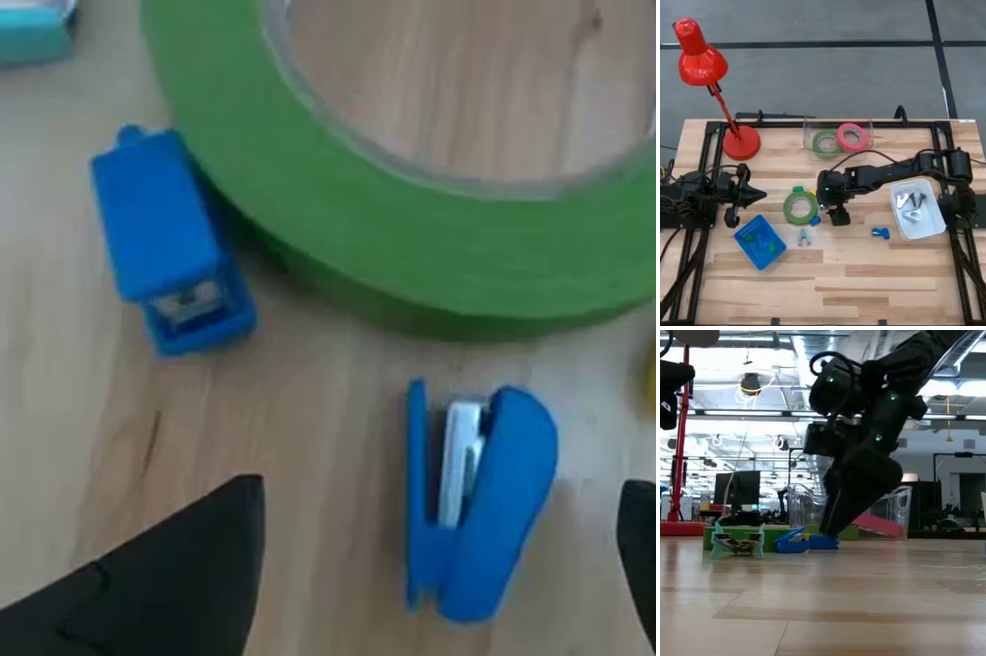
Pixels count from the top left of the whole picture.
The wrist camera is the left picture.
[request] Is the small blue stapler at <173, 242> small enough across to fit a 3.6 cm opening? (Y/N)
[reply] Y
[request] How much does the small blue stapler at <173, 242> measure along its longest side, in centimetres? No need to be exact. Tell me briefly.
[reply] Somewhere around 4 cm.
